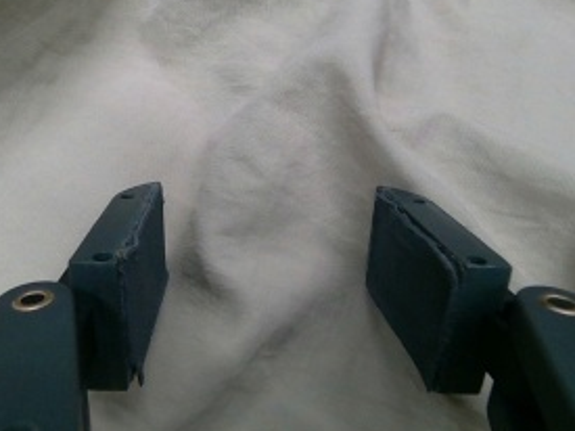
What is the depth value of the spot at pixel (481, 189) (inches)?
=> 6.1 inches
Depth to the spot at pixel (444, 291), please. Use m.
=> 0.081 metres
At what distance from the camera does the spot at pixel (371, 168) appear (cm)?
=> 15.2 centimetres
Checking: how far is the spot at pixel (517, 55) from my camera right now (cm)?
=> 18.9 centimetres
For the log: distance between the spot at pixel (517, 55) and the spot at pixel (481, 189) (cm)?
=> 7.0 centimetres
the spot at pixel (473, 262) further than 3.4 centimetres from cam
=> yep
